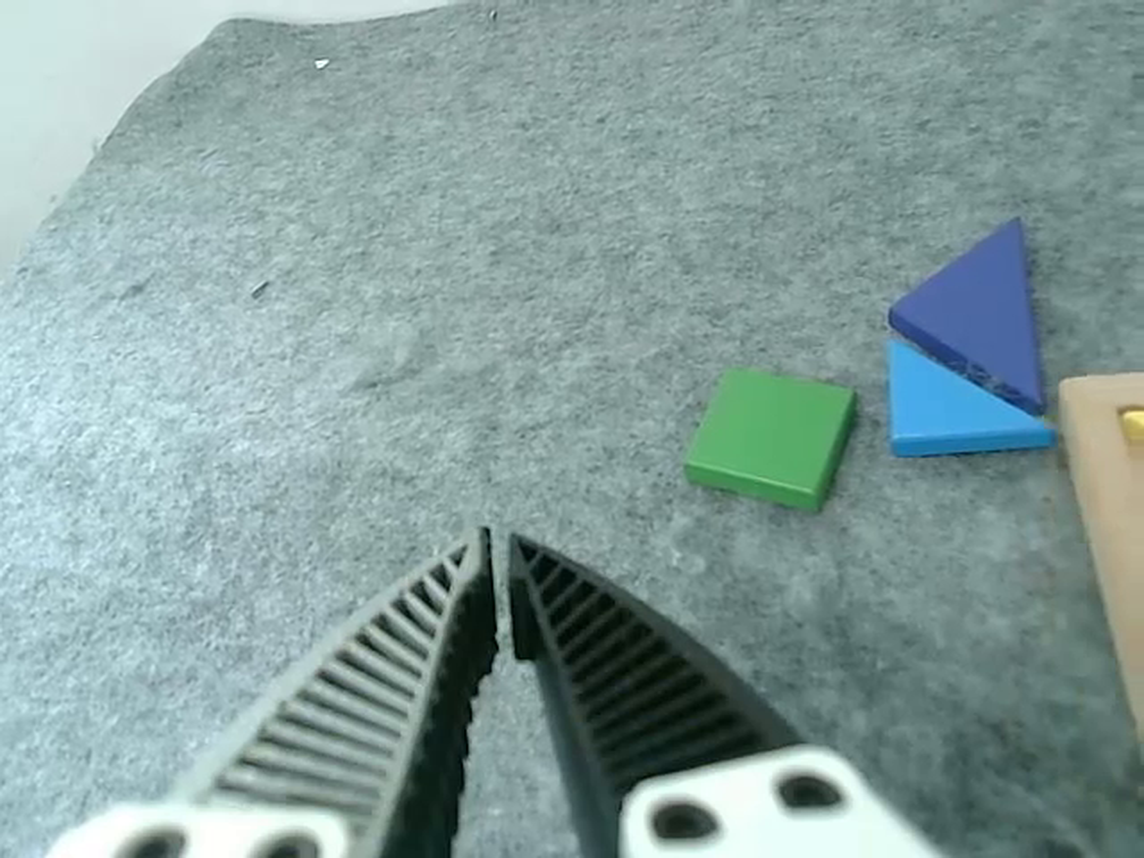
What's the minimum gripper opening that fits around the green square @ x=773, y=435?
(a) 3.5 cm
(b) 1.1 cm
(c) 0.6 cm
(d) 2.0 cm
(a)

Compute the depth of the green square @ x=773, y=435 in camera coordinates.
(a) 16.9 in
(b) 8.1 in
(b)

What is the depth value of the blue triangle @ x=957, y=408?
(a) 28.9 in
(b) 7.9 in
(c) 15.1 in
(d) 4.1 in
(b)

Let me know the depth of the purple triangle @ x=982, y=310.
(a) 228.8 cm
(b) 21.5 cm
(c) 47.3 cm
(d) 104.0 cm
(b)

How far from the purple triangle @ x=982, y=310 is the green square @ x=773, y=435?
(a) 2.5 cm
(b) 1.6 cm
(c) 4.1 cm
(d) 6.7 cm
(d)

